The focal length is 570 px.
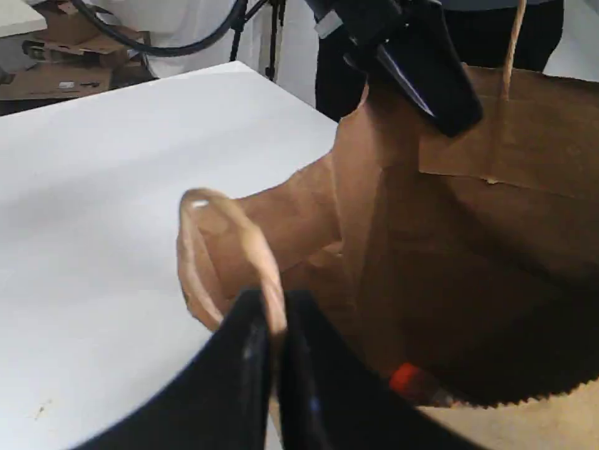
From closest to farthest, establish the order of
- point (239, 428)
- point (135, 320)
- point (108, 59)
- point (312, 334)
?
point (239, 428) < point (312, 334) < point (135, 320) < point (108, 59)

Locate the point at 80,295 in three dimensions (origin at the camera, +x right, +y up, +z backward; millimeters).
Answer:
(-234, -75, -610)

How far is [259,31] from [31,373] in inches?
43.81

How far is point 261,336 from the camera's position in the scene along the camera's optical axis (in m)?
0.097

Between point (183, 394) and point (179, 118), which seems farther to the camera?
point (179, 118)

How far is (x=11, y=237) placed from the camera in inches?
26.54

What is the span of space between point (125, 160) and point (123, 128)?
93mm

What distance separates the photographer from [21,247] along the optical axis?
66.2cm

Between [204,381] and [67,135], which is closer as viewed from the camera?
[204,381]

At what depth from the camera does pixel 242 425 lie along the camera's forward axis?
6.9 cm

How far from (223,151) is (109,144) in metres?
0.172

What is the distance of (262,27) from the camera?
143.0 centimetres

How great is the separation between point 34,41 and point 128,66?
534 mm

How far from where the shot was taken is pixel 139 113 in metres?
0.919

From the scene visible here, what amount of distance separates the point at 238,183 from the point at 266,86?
30.6 centimetres

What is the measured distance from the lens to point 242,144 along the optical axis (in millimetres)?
861

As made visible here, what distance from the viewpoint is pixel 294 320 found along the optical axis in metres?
0.101

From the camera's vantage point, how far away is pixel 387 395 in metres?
0.078

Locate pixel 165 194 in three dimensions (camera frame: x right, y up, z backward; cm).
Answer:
(-17.8, 4.1, -75.3)

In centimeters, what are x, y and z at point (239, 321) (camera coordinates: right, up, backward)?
(-1.0, -1.6, -9.8)

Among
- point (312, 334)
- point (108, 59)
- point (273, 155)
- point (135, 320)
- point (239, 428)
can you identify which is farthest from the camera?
point (108, 59)

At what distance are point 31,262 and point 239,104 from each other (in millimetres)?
448

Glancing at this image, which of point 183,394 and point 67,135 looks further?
point 67,135
